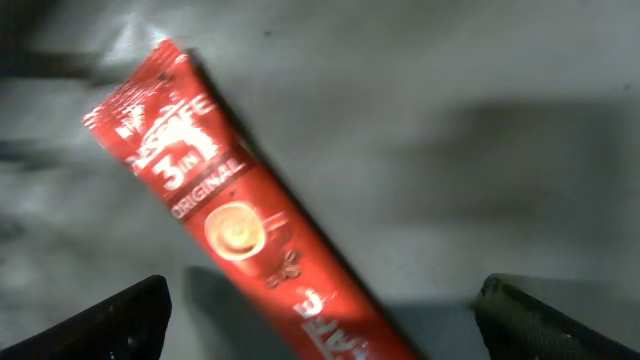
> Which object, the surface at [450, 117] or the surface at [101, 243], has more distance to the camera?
The surface at [101, 243]
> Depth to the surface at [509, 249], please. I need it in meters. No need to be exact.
0.09m
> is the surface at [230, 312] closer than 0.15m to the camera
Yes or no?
Yes
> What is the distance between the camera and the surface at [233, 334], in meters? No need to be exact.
0.11m
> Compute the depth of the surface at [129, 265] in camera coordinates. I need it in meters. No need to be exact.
0.11m
